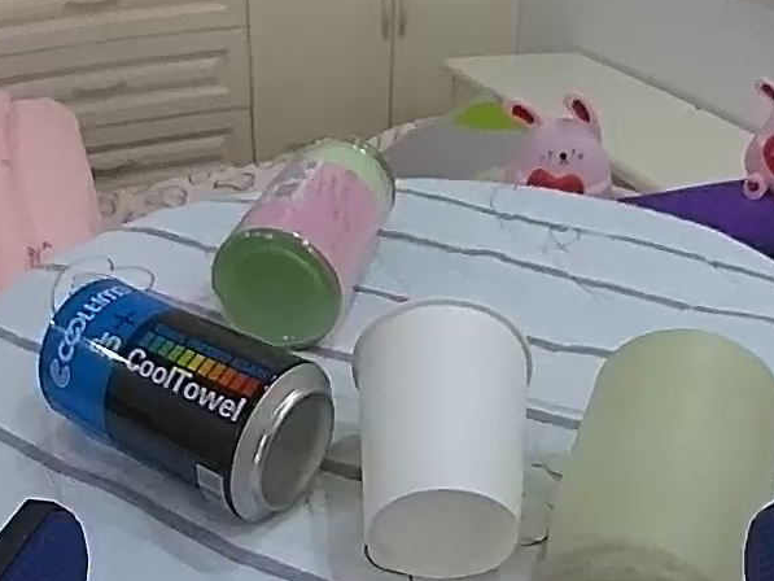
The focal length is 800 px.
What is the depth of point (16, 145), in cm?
123.5
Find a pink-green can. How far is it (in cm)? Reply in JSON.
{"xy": [287, 274], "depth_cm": 37.1}
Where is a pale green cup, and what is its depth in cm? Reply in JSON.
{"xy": [676, 455], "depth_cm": 23.6}
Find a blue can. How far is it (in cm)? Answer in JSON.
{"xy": [157, 380], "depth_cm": 27.9}
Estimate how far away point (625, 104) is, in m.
1.597
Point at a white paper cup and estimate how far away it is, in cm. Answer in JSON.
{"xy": [438, 367], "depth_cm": 28.4}
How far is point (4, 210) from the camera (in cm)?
99.2
